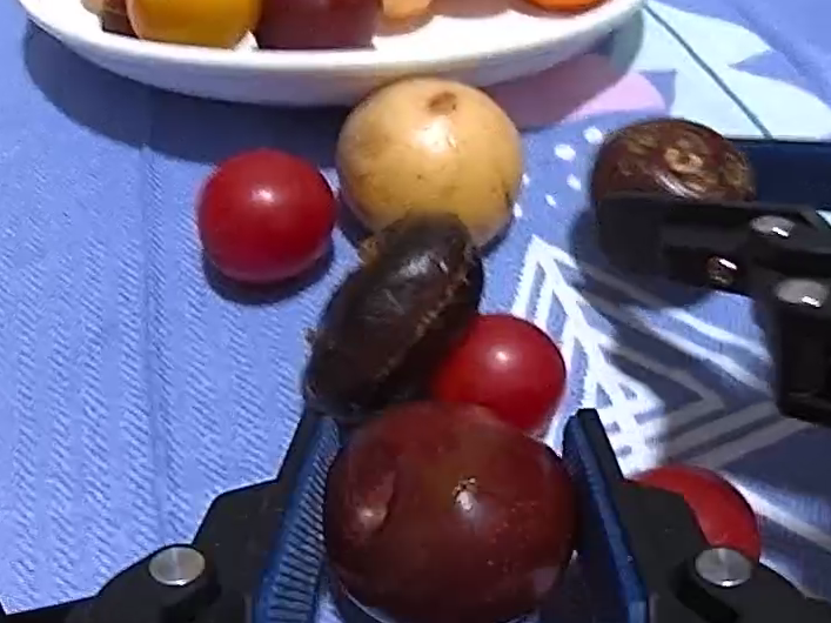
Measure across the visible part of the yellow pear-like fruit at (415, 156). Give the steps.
True size ≈ 4.5 cm
Opposite edges: (338, 146), (523, 171)
Apparent size = √((523 − 338)² + (171 − 146)²) = 187 px
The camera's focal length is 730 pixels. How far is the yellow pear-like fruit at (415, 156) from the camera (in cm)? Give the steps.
Distance = focal length × true size / apparent size = 730 × 4.5 / 187 = 17.6 cm
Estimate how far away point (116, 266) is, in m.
0.172
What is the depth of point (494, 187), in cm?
16.9
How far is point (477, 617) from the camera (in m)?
0.095
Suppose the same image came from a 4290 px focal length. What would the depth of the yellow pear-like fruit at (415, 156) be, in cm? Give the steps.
Distance = focal length × true size / apparent size = 4290 × 4.5 / 187 = 103.2 cm
